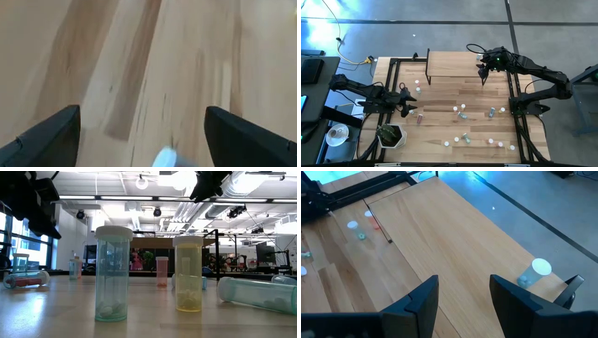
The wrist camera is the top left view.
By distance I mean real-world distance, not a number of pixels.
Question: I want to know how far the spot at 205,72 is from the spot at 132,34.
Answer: 82 mm

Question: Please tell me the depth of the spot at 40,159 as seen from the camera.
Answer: 63 mm

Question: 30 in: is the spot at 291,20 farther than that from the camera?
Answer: No

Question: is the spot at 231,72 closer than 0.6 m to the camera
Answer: Yes

